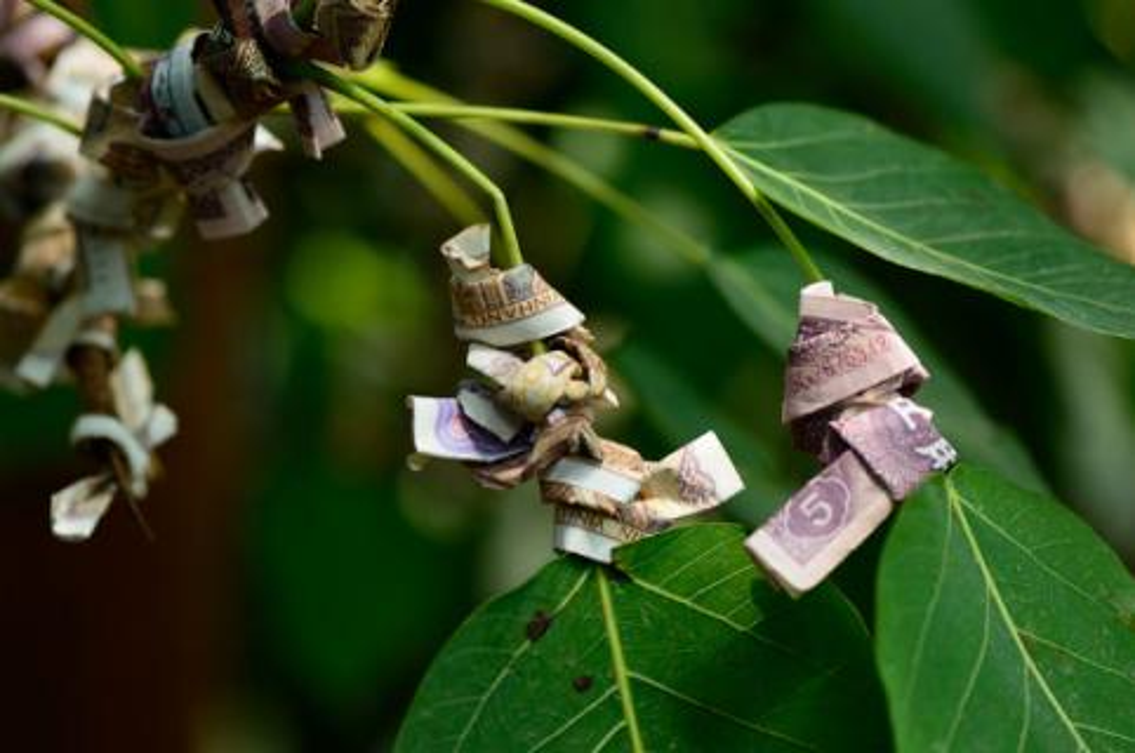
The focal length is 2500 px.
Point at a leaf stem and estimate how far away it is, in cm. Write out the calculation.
Pixel: (540, 161)
Opposite edges: (370, 71), (709, 255)
Size in the image = √((709 − 370)² + (255 − 71)²) = 386 px
True size ≈ 10.7 cm
Distance from the camera = focal length × true size / size in the image = 2500 × 10.7 / 386 = 69.3 cm
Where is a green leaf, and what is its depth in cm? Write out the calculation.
Pixel: (943, 391)
Opposite edges: (717, 257), (1046, 488)
Size in the image = √((1046 − 717)² + (488 − 257)²) = 402 px
True size ≈ 10.8 cm
Distance from the camera = focal length × true size / size in the image = 2500 × 10.8 / 402 = 67.2 cm
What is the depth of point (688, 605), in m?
0.518
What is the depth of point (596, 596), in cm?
52.2
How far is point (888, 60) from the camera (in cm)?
91.3
